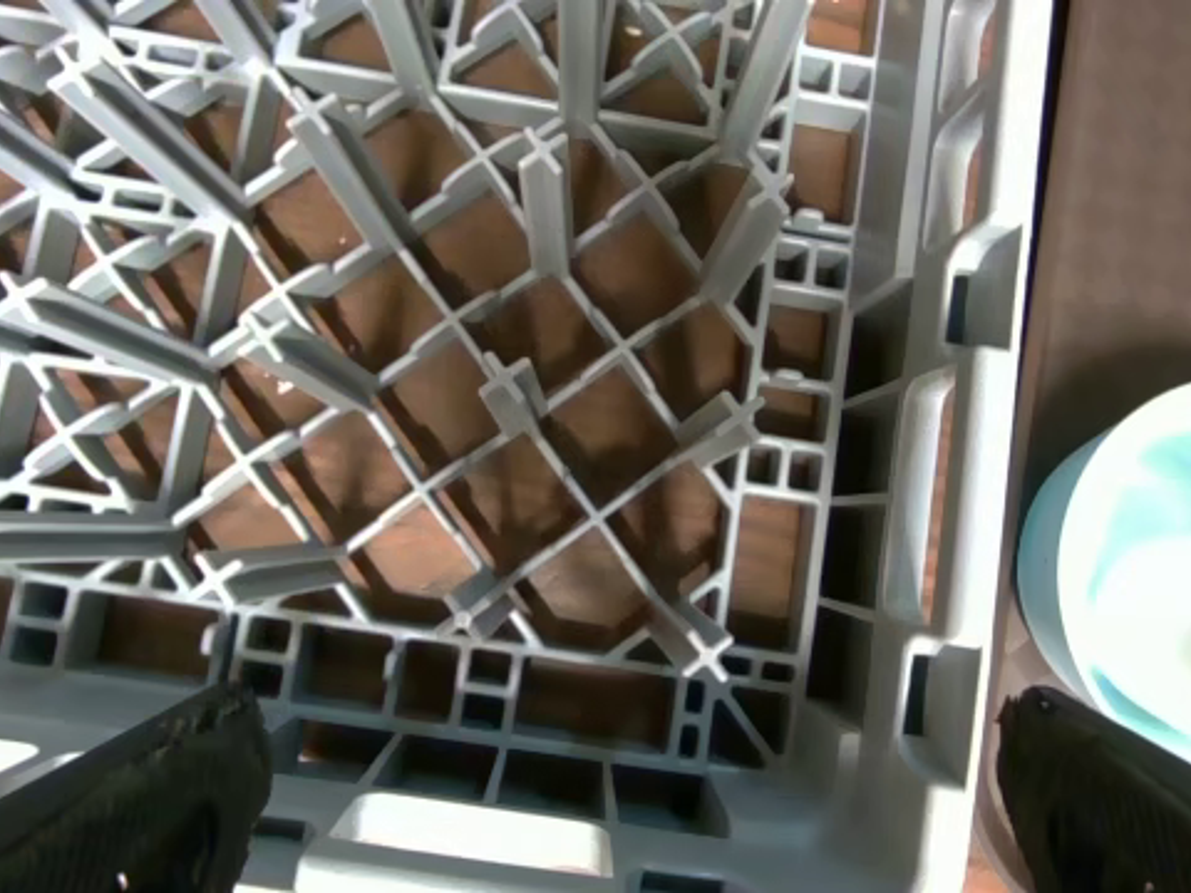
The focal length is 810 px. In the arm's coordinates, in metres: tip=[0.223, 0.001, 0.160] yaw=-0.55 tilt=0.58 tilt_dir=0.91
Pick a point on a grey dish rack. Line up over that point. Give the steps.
Grey dish rack: at (782, 780)
Spot straight below the gripper: (584, 615)
Gap right in the picture ≈ 0.059 m
Gap up in the picture ≈ -0.047 m
Picture right, in the arm's axes = (cos(yaw), sin(yaw)) = (cos(-0.55), sin(-0.55)) = (0.853, -0.523)
Picture up, in the arm's axes = (-sin(yaw), cos(yaw)) = (0.523, 0.853)
Move = gap right × picture right + gap up × picture up = 0.059 × (0.853, -0.523) + (-0.047) × (0.523, 0.853) = (0.026, -0.071) m
Goal = tip + move = (0.223, 0.001) + (0.026, -0.071) = (0.249, -0.070) m
Distance to move = √(0.026² + (-0.071)²) = 0.076 m
Lined up before the move (within 0.02 m)? 0.076 ≥ 0.02, so no
